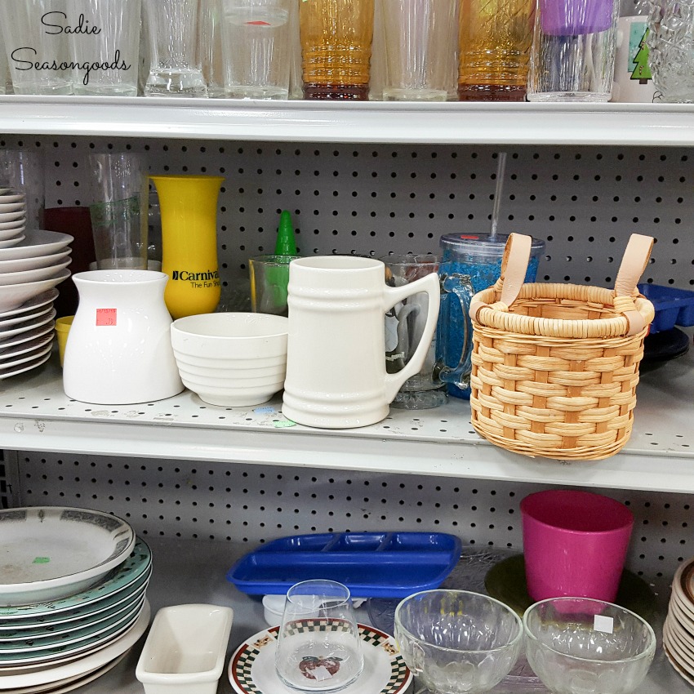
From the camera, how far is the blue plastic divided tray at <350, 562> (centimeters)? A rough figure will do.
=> That's 126 centimeters.
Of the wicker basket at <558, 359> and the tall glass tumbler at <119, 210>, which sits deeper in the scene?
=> The tall glass tumbler, I'd say.
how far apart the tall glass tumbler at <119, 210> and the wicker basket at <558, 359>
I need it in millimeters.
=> Straight line: 499 millimeters.
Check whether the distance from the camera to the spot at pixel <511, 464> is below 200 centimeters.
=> Yes
